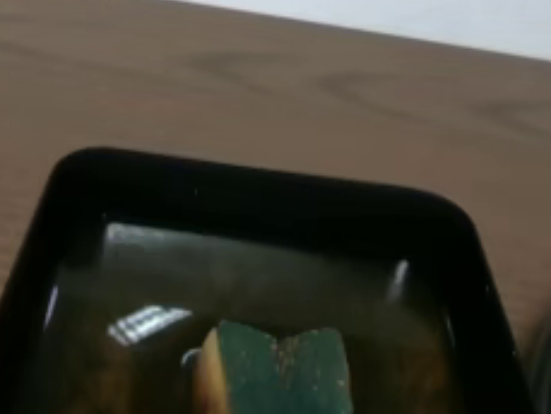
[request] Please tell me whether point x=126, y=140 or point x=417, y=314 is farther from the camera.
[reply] point x=126, y=140
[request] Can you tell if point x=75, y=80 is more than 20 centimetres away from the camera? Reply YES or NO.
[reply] YES
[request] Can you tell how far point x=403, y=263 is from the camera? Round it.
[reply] around 37 centimetres
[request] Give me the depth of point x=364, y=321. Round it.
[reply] around 34 centimetres
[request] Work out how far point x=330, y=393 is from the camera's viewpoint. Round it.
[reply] around 27 centimetres
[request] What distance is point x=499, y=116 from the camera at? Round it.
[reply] around 53 centimetres
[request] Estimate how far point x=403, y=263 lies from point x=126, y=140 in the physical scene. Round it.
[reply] around 17 centimetres
